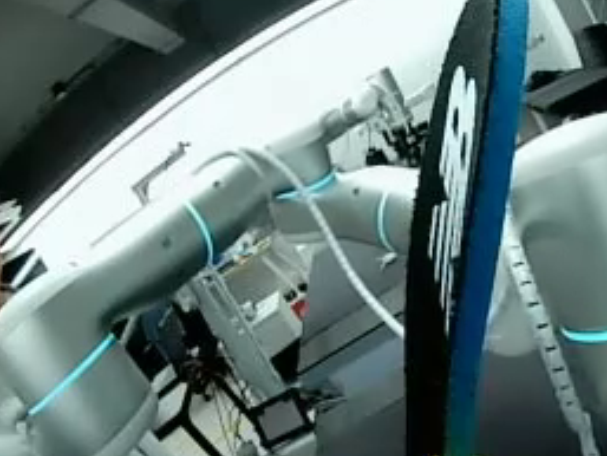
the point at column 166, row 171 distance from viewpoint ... 224 centimeters
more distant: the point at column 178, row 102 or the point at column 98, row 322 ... The point at column 178, row 102
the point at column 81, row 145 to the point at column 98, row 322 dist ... 523 centimeters
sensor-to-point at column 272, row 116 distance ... 479 centimeters
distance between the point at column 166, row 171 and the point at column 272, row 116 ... 270 centimeters
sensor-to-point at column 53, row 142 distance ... 506 centimeters
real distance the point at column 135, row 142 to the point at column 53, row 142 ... 109 centimeters
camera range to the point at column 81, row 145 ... 506 centimeters
